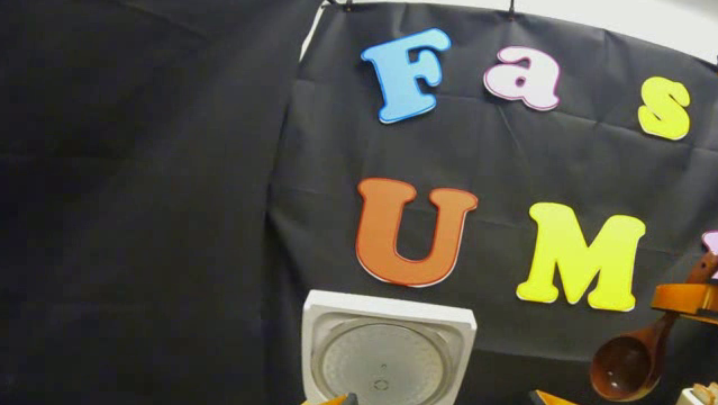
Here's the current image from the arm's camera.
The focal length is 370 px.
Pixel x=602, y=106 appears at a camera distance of 81 centimeters.
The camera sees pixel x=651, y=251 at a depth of 71 centimeters.
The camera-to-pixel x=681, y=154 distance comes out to 70 centimeters.
